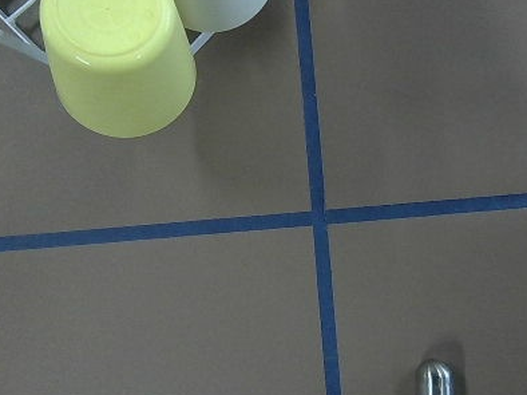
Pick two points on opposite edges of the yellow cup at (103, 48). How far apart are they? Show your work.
Actual size ≈ 6.1 cm
Opposite edges: (51, 66), (180, 23)
Apparent size = sqrt((180 - 51)^2 + (66 - 23)^2) = 136 px
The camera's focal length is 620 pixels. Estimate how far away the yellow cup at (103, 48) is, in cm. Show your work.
Depth = focal length * actual size / apparent size = 620 * 6.1 / 136 = 27.8 cm
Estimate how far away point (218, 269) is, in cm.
41.6
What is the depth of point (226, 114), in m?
0.42
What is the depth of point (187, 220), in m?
0.42
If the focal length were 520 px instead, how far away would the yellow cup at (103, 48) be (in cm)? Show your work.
Depth = focal length * actual size / apparent size = 520 * 6.1 / 136 = 23.3 cm
